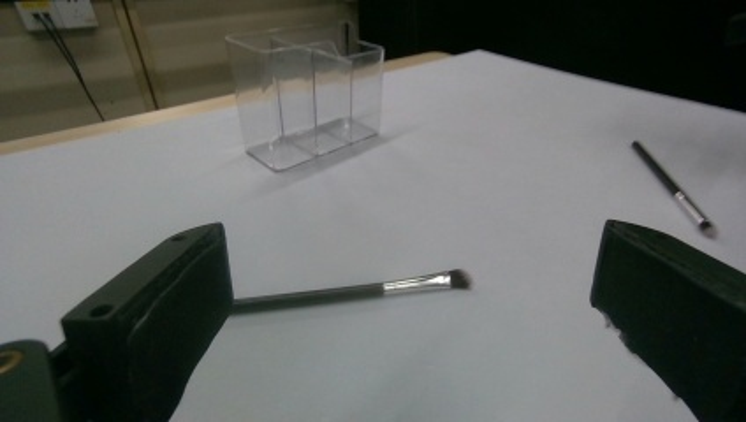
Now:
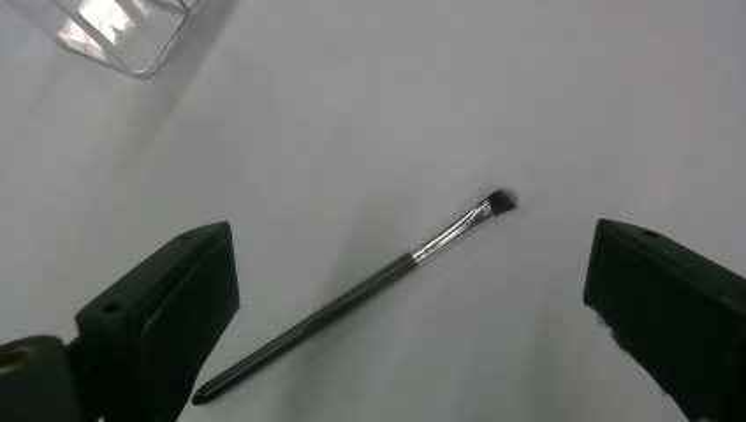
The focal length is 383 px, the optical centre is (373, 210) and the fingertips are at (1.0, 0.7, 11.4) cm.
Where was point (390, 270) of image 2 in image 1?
[363, 287]
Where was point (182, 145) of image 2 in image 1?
[276, 202]
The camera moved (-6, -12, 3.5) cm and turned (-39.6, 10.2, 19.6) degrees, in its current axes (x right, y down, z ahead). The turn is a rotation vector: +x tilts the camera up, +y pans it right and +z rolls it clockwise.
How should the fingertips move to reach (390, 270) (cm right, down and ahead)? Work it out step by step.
In image 1: (363, 287)
Lens distortion: small
Corrected for the turn = (363, 287) rotated by (39.6, -10.2, -19.6) degrees = (267, 21)
Disparity in y = 21 - 270 = -249 px
Pixels from centre = 21 - 210 = -189 px
Depth = (focal length × move down - pixels from centre × move ahead) / disparity = (383 × (-12) - (-189) × 3.5) / (-249) = (-4596 - (-661.5)) / (-249) = -3934.5 / (-249) = 15.8 cm
Right of the camera = (x - centre x) × depth / focal length = (390 - 373) × 15.8 / 383 = 0.7 cm
Down from the camera = (y - centre y) × depth / focal length = (270 - 210) × 15.8 / 383 = 2.5 cm
From the fingertips = (right, down, depth) - fingertips = (0.7, 2.5, 15.8) - (1.0, 0.7, 11.4) = (-0.3, 1.8, 4.4) cm
Would closing now pinch that exact spot? no
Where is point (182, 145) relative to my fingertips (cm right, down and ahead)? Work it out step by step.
In image 1: (276, 202)
Lens distortion: small
Corrected for the turn = (276, 202) rotated by (39.6, -10.2, -19.6) degrees = (105, -59)
Disparity in y = -59 - 145 = -204 px
Pixels from centre = -59 - 210 = -269 px
Depth = (focal length × move down - pixels from centre × move ahead) / disparity = (383 × (-12) - (-269) × 3.5) / (-204) = (-4596 - (-941.5)) / (-204) = -3654.5 / (-204) = 17.9 cm
Right of the camera = (x - centre x) × depth / focal length = (182 - 373) × 17.9 / 383 = -8.9 cm
Down from the camera = (y - centre y) × depth / focal length = (145 - 210) × 17.9 / 383 = -3.0 cm
From the fingertips = (right, down, depth) - fingertips = (-8.9, -3.0, 17.9) - (1.0, 0.7, 11.4) = (-9.9, -3.7, 6.5) cm
Would closing now pinch that exact spot? no
